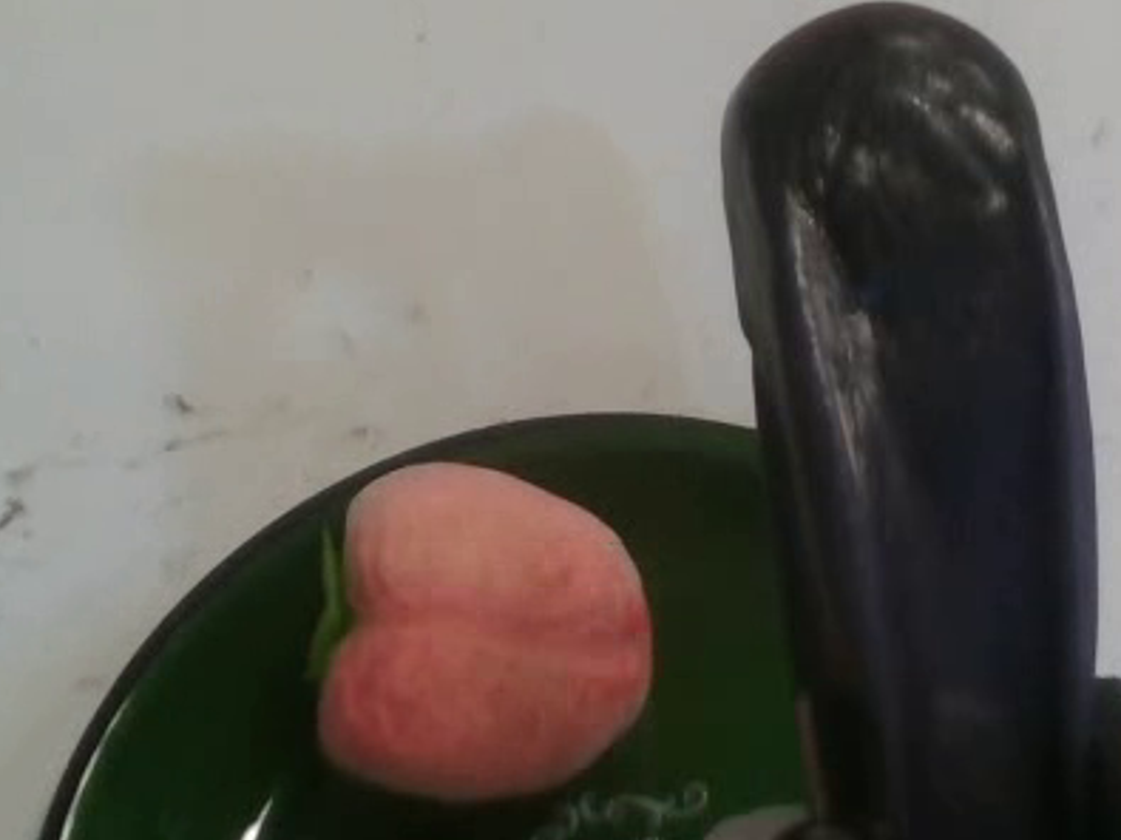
What's the distance to the peach from the camera position?
A) 279 centimeters
B) 68 centimeters
C) 34 centimeters
D) 138 centimeters
C)
I need the width of the peach.
A) 41 centimeters
B) 6 centimeters
C) 12 centimeters
D) 22 centimeters
B)
